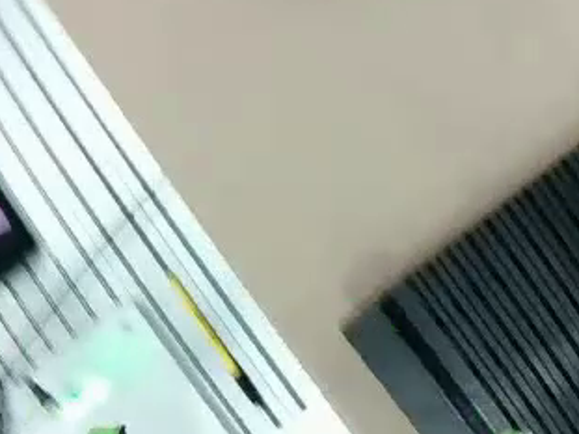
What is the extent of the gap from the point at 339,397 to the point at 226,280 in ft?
0.608

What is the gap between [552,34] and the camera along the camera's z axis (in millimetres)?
419

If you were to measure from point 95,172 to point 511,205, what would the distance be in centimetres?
38.3

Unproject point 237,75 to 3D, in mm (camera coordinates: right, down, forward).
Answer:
(-36, -97, 450)

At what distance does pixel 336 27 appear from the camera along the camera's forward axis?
0.439 m

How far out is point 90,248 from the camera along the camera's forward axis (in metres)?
0.616

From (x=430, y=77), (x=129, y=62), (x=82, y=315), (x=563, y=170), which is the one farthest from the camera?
(x=82, y=315)

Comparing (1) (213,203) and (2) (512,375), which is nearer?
(2) (512,375)

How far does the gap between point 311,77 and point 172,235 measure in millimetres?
227

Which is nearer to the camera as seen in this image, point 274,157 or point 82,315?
point 274,157

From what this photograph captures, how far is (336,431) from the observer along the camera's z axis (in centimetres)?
59.3

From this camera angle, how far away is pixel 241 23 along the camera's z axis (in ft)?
1.471

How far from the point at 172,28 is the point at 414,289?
0.245m

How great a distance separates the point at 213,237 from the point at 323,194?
81 mm

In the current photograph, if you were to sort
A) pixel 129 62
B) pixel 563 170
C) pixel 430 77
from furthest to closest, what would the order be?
1. pixel 129 62
2. pixel 430 77
3. pixel 563 170

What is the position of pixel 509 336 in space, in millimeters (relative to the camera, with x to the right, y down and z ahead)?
(143, 76, 412)

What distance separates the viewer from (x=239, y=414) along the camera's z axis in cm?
60.2

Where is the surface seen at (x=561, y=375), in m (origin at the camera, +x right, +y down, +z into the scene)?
(0.181, 0.104, 0.409)

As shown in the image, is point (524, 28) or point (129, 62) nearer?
point (524, 28)

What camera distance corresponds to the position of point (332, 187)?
0.445 metres

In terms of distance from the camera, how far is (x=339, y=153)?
443mm

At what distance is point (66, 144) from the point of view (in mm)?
615

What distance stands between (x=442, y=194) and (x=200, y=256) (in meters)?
0.248
